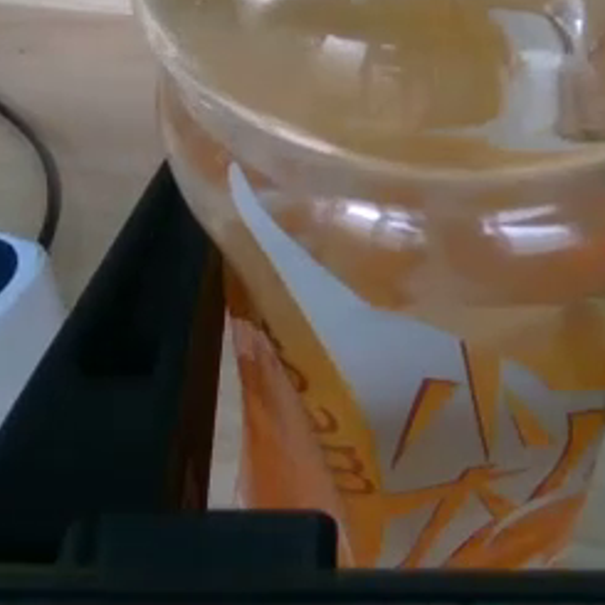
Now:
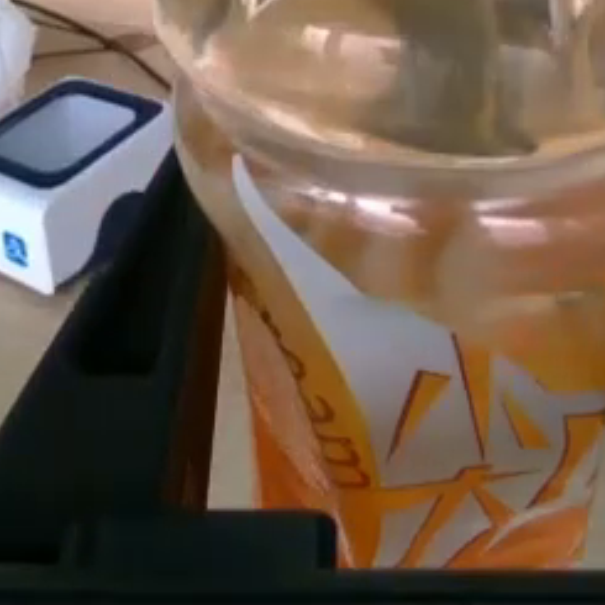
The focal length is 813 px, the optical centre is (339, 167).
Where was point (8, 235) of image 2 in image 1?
out of view
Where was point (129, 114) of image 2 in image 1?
out of view
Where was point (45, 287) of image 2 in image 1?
out of view
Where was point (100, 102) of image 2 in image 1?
out of view
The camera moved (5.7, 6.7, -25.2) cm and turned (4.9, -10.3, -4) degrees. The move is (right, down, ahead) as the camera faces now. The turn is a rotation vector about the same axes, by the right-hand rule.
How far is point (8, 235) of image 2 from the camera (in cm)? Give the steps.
In image 1: out of view, so can't triangulate
Depth by eye ≈ 41.3 cm
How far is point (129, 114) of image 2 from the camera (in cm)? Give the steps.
In image 1: out of view, so can't triangulate
Depth by eye ≈ 46.0 cm
